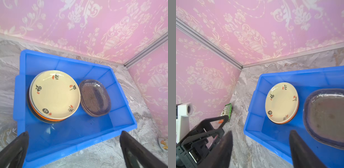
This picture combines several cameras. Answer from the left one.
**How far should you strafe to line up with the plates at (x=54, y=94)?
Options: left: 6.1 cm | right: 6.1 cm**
left: 6.1 cm

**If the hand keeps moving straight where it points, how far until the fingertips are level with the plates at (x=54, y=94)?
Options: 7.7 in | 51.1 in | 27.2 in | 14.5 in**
7.7 in

